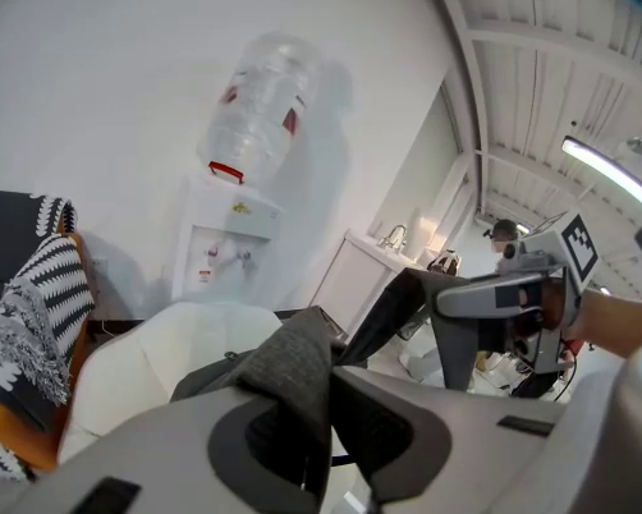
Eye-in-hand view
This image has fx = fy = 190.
Q: What's the straight distance from the spot at pixel x=187, y=333 over to the spot at pixel x=289, y=110 (m)? Use a full sentence.
A: The 3D distance between the spot at pixel x=187, y=333 and the spot at pixel x=289, y=110 comes to 0.677m.
Q: Let me know the depth of the spot at pixel x=289, y=110. (in m) Use a full sentence.
A: The camera sees the spot at pixel x=289, y=110 at a depth of 0.473m.
Q: Distance of the spot at pixel x=187, y=333 from the lens (m)? Use a full sentence.
A: Judging by eye, the spot at pixel x=187, y=333 is 0.431m from the camera.
Q: Range to the spot at pixel x=147, y=183 (m)? Use a full sentence.
A: Looking through the camera, the spot at pixel x=147, y=183 is about 0.521m away.
Q: Now determine: the spot at pixel x=219, y=183 or the spot at pixel x=414, y=177, which is farther from the camera? Use a full sentence.
A: Checking the spot at pixel x=219, y=183 against the spot at pixel x=414, y=177, the farther from the camera turns out to be the spot at pixel x=414, y=177.
Q: What's the straight distance from the spot at pixel x=147, y=183 over to the spot at pixel x=219, y=183 (m)? Use a full sentence.
A: The spot at pixel x=147, y=183 and the spot at pixel x=219, y=183 are 0.337m apart.
